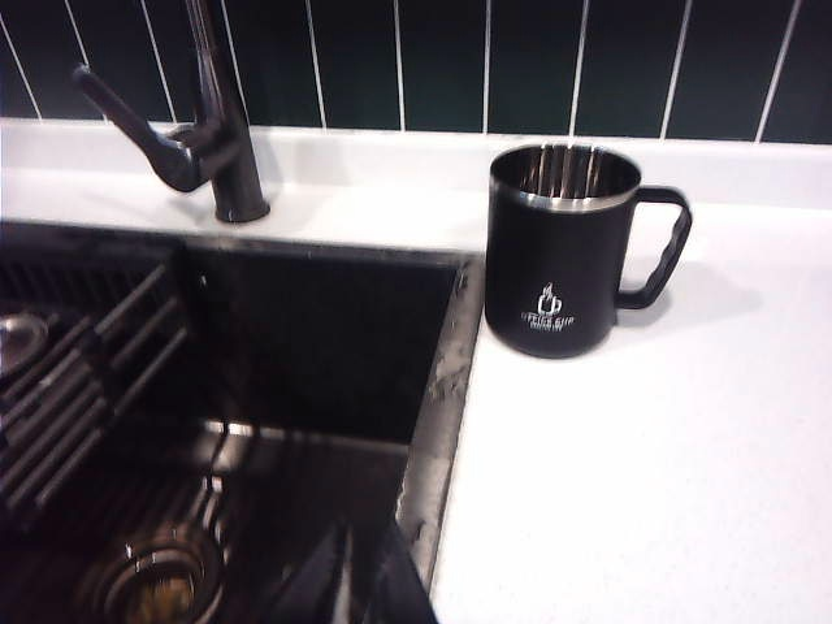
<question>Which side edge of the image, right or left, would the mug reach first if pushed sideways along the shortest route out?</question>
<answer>right</answer>
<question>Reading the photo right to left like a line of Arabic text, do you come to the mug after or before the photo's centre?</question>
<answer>before</answer>
